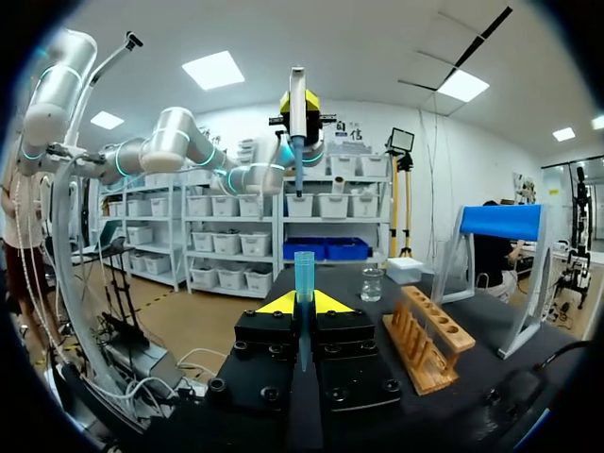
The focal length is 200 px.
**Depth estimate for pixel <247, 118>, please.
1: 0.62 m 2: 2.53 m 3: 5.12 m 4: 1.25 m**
2

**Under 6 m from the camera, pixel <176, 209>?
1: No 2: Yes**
2

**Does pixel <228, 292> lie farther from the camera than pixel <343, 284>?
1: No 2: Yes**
2

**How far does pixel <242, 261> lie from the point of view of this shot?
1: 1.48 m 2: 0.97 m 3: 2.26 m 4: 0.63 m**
3

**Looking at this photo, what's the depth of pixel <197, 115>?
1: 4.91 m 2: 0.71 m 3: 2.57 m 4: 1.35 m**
3

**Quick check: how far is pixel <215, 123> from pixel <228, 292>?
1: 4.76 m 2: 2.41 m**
2

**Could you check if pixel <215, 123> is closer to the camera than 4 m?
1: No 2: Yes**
2

